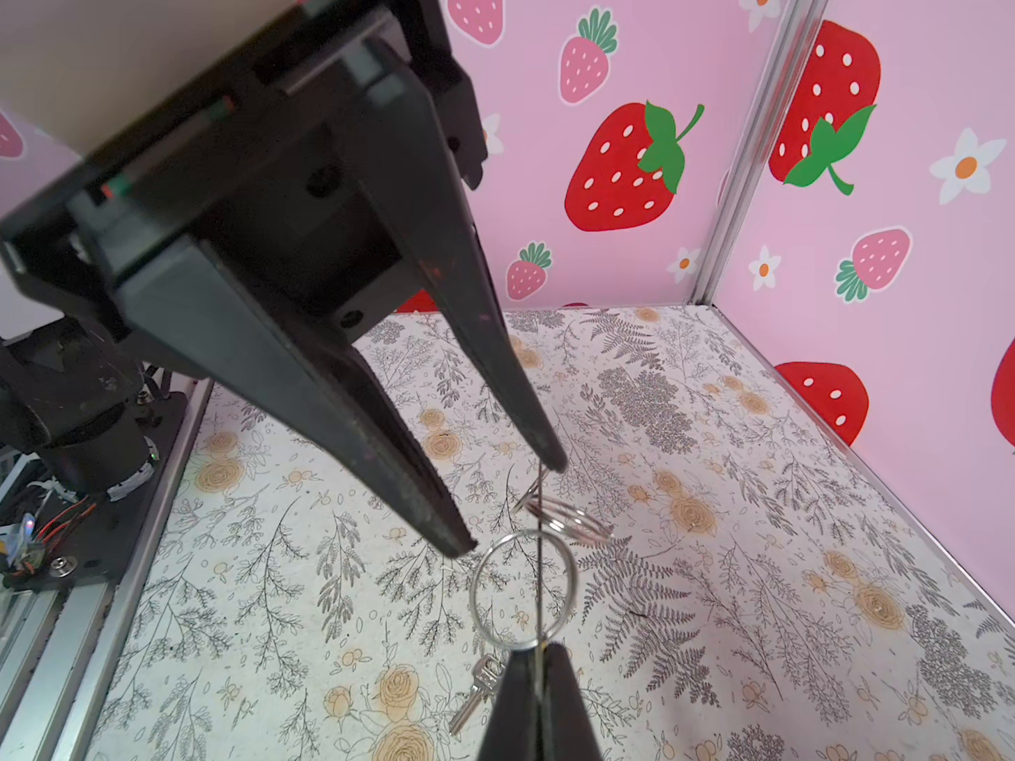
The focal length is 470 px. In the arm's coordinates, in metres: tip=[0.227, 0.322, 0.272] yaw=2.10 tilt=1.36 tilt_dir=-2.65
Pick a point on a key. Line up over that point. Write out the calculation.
Key: at (489, 669)
Spot straight below the gripper: below the picture
Offset right in the picture ≈ 0.008 m
Offset up in the picture ≈ 0.112 m
Picture right, in the arm's axes = (cos(yaw), sin(yaw)) = (cos(2.10), sin(2.10)) = (-0.505, 0.863)
Picture up, in the arm's axes = (-sin(yaw), cos(yaw)) = (-0.863, -0.505)
Move = offset right * picture right + offset up * picture up = 0.008 * (-0.505, 0.863) + 0.112 * (-0.863, -0.505) = (-0.101, -0.050) m
Goal = tip + move = (0.227, 0.322) + (-0.101, -0.050) = (0.126, 0.272) m
Distance to move = sqrt((-0.101)^2 + (-0.050)^2) = 0.113 m
Lined up before the move (within 0.02 m)? 0.113 >= 0.02, so no
